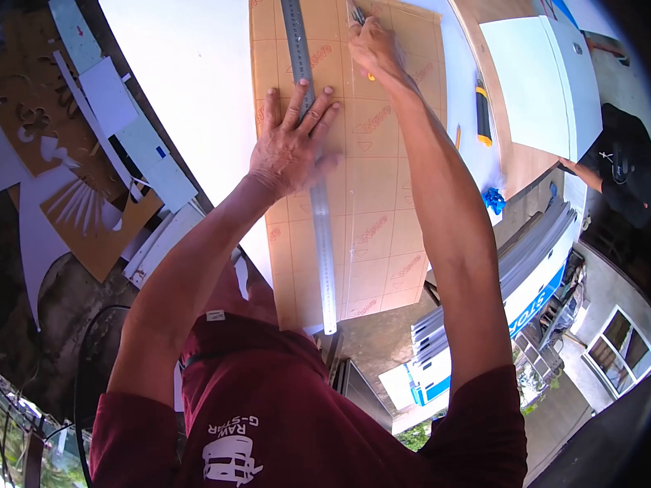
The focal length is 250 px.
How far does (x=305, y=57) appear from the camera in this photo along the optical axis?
292 millimetres

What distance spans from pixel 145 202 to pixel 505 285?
139.5 centimetres

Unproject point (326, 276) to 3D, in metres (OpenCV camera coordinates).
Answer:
(0.002, 0.061, 0.474)

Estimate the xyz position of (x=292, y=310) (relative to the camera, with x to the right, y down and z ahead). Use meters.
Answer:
(-0.066, 0.137, 0.499)

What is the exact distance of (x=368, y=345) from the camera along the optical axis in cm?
186.6

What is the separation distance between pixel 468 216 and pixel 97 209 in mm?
1114

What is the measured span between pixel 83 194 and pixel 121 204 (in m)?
0.196

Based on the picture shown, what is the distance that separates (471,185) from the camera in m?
0.221

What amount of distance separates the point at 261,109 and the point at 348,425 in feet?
1.354

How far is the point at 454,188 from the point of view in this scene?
225 mm

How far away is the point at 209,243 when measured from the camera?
0.251 m

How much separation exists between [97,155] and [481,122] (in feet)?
4.340

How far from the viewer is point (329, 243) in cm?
44.6

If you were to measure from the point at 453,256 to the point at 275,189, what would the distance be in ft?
0.774

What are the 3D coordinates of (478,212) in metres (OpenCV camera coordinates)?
(0.155, -0.032, 0.217)

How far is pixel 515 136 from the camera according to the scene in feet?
1.952

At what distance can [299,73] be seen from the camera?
0.991ft

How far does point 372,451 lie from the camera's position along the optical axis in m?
0.174
